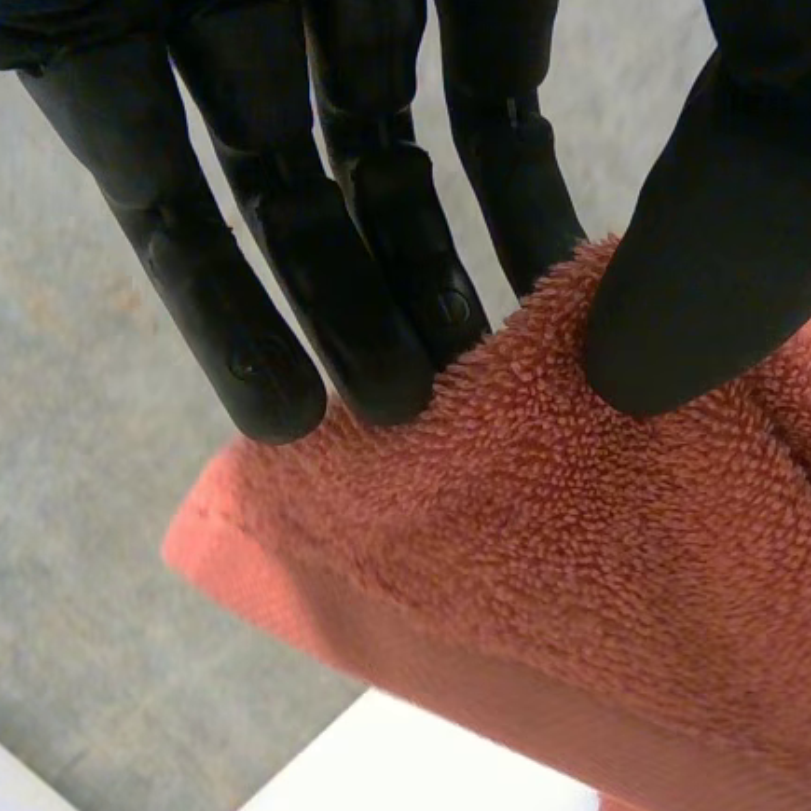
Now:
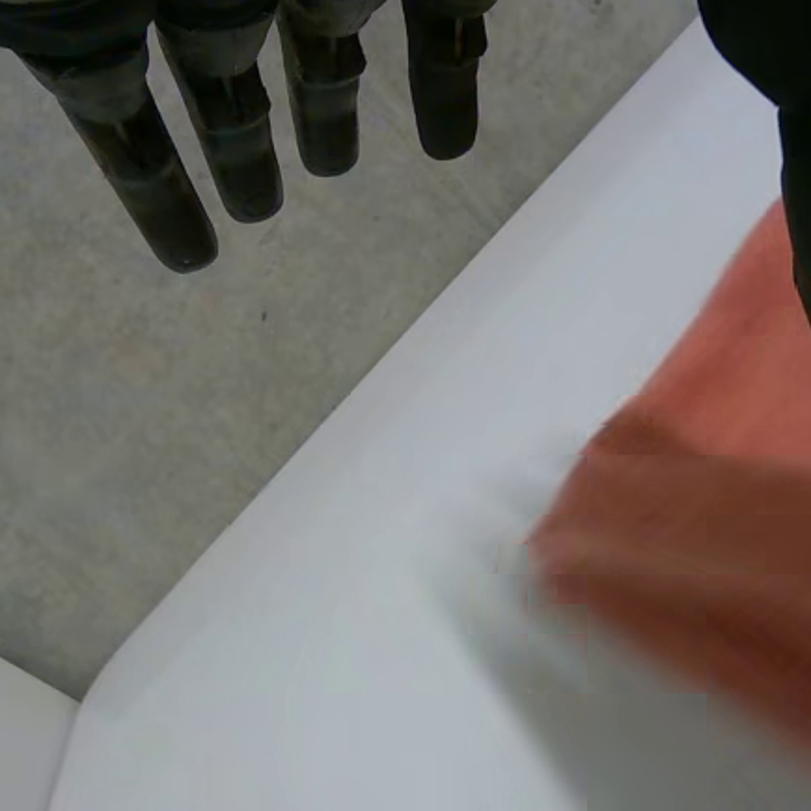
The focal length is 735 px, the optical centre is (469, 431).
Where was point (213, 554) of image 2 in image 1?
[316, 752]
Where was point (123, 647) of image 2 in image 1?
out of view
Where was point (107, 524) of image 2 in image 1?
[223, 712]
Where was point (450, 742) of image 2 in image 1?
out of view
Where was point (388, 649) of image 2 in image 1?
out of view
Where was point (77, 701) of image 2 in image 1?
out of view
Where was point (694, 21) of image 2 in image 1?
hidden
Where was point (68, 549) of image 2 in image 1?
[184, 732]
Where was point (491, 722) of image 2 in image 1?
out of view
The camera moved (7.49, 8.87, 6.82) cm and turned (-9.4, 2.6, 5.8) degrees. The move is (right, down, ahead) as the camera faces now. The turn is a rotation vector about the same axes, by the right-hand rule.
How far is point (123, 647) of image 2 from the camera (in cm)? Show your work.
Same point in image 1: out of view, so can't triangulate
Estimated depth ≈ 62.5 cm
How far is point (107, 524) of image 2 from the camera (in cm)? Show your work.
Same point in image 1: (223, 712)
Lens distortion: small
Without the rotation = (223, 712) rotated by (9.4, -2.6, -5.8) degrees = (222, 608)
Shift in x = 222 - 107 = 115 px
Pixels from centre = 222 - 469 = -247 px
Depth = (focal length · move right - pixels from centre · move ahead) / shift = (735 · 7.49 - (-247) · 6.82) / 115 = (5505.15 - (-1684.54)) / 115 = 7189.69 / 115 = 62.5 cm
